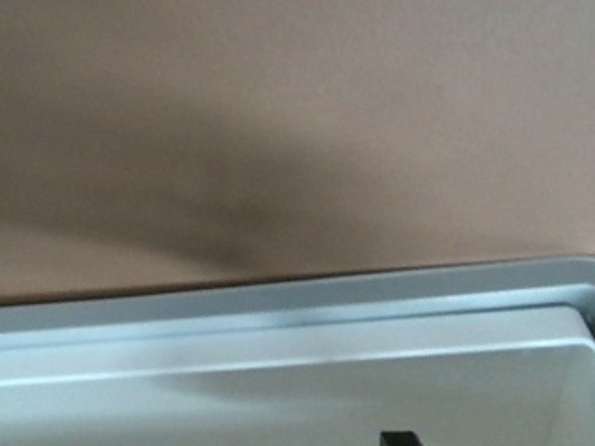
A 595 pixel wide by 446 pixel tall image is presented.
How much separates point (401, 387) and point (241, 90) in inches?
3.55

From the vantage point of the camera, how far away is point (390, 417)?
206 millimetres

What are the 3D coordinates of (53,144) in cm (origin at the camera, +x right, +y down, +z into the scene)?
(-6.0, -1.9, 17.2)

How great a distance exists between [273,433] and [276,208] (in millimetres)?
67

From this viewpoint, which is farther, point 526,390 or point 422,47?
point 526,390

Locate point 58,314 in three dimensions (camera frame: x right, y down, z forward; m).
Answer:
(-0.067, 0.026, 0.198)

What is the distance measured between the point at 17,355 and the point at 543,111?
149mm

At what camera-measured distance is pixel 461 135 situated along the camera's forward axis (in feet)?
0.58

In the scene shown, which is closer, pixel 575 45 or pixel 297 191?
pixel 575 45

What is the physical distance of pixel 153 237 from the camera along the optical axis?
0.635 feet

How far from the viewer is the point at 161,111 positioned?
0.17 meters

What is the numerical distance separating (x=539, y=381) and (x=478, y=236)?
4.1 centimetres

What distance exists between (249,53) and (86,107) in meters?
0.04

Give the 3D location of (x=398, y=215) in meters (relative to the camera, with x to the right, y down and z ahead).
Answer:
(0.026, -0.002, 0.193)

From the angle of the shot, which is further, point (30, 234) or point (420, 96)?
point (30, 234)

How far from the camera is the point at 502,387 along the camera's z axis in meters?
0.20

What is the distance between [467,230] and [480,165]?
2.2 centimetres

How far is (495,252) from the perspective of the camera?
0.20m

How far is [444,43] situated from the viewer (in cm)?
16.0

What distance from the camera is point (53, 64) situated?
6.19 inches

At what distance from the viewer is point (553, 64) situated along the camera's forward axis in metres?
0.17
